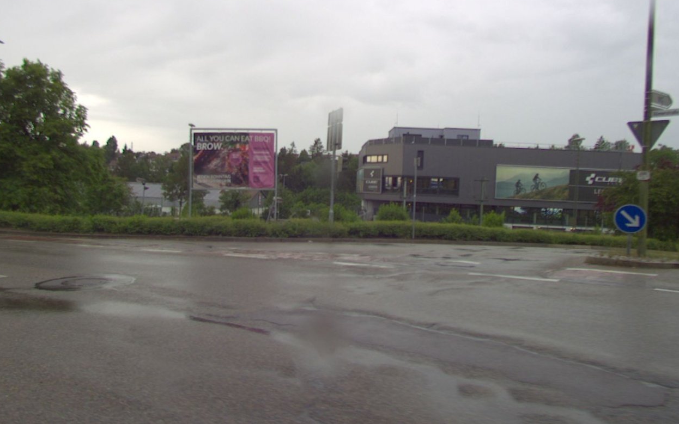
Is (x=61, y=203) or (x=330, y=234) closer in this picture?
(x=330, y=234)

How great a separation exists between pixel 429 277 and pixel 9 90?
918 inches

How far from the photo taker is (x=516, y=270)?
37.8 feet

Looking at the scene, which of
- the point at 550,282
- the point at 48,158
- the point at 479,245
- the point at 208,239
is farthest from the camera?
the point at 48,158

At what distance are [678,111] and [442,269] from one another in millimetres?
6395

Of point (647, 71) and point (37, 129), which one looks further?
point (37, 129)

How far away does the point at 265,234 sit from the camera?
18.7m

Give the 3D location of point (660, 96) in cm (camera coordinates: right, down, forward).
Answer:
(721, -255, 1292)

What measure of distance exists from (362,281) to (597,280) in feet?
13.2

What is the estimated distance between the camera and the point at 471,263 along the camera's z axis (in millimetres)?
12295

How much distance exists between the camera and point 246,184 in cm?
1979

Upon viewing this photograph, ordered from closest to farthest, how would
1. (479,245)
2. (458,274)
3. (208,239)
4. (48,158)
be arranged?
1. (458,274)
2. (208,239)
3. (479,245)
4. (48,158)

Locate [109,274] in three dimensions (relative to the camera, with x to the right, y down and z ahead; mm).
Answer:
(-4404, 1156, 10087)

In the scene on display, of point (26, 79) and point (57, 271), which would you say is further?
point (26, 79)

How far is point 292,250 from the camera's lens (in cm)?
1522

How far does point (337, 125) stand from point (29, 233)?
12.4m

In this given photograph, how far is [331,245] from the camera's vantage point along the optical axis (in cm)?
1808

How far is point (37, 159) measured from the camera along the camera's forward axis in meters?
23.6

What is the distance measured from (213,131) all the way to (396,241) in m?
7.79

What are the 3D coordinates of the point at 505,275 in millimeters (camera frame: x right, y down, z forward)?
(3019, 1120, 10342)

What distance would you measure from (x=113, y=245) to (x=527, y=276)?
39.6 feet

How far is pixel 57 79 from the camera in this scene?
25.4m

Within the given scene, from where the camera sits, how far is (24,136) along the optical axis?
26721 mm
